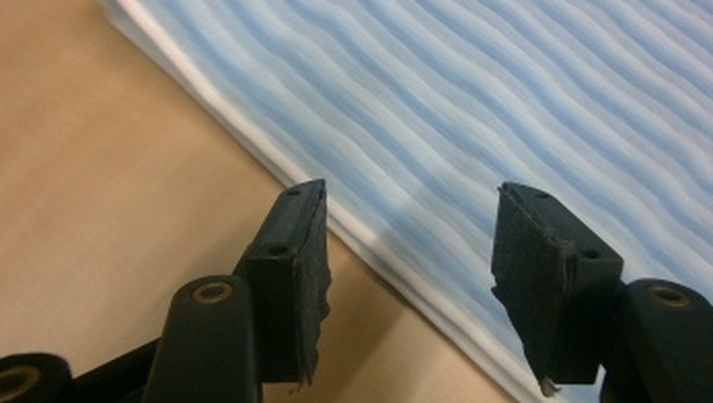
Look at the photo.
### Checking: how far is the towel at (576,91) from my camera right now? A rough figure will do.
7 inches

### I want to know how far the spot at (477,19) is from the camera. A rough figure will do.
7 inches

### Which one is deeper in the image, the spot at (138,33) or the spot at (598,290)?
The spot at (138,33)

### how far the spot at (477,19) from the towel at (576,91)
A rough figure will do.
2 inches

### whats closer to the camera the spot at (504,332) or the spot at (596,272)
The spot at (596,272)

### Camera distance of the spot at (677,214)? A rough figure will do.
6 inches

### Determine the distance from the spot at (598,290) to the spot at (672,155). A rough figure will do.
5 inches

